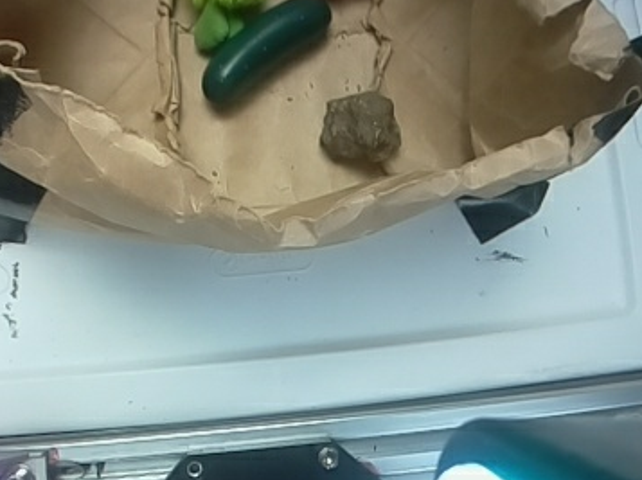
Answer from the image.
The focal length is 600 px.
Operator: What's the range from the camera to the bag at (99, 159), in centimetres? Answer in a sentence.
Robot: From the viewpoint of this photo, the bag at (99, 159) is 15.4 centimeters away.
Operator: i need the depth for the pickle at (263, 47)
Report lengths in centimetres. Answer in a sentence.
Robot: From the viewpoint of this photo, the pickle at (263, 47) is 27.8 centimeters away.
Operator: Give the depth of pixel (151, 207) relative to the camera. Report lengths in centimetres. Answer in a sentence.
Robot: Pixel (151, 207) is at a depth of 15.7 centimeters.
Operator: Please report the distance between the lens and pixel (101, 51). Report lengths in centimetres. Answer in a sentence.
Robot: The camera sees pixel (101, 51) at a depth of 27.9 centimeters.
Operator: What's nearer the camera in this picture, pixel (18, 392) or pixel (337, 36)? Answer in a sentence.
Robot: Of pixel (18, 392) and pixel (337, 36), the shallower in depth is pixel (18, 392).
